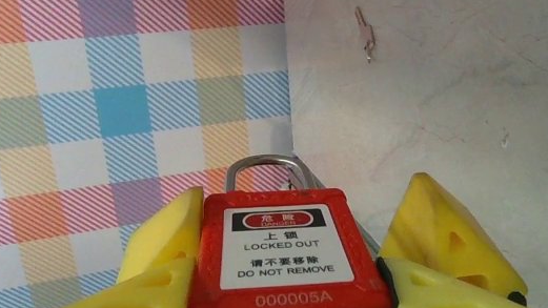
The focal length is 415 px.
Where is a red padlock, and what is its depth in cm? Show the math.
Location: (287, 268)
Edge pixels: (197, 267), (374, 267)
Size in the image = 374 - 197 = 177 px
Physical size ≈ 3.6 cm
Distance from the camera = focal length × physical size / size in the image = 415 × 3.6 / 177 = 8.4 cm
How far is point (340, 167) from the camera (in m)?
0.533
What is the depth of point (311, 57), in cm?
58.8
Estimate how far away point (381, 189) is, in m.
0.424
